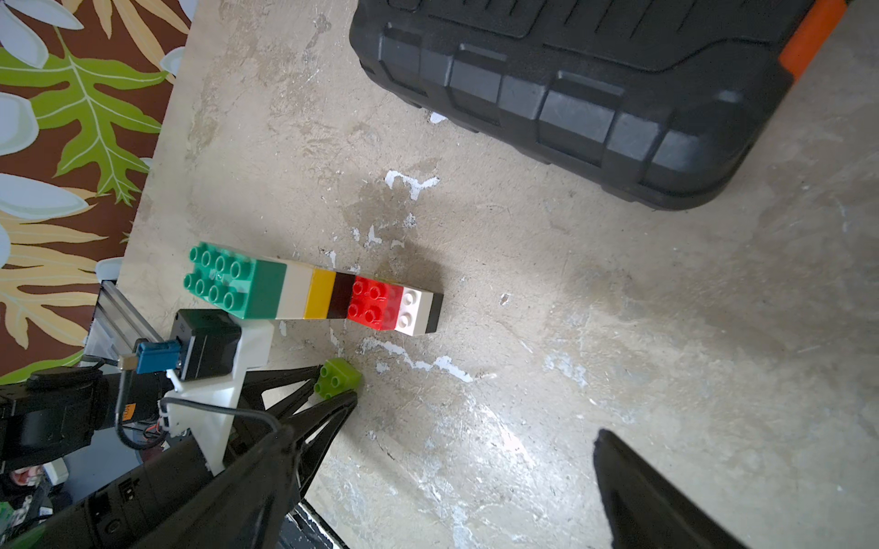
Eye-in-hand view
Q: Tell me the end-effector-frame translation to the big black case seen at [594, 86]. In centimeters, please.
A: right by 7.6 centimeters / up by 9.7 centimeters / forward by 11.4 centimeters
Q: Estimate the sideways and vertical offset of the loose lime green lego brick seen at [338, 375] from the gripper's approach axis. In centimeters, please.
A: left by 9.3 centimeters / down by 11.8 centimeters
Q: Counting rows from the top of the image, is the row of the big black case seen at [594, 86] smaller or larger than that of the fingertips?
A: smaller
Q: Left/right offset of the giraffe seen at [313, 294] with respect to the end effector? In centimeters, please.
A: left by 8.3 centimeters
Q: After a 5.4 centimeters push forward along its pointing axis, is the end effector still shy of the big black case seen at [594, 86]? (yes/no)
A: yes
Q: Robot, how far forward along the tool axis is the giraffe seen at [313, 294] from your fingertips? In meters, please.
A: ~0.112 meters
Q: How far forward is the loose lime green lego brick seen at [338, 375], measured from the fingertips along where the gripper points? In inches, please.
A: ~6.0 inches
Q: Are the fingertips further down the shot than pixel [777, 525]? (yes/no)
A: no
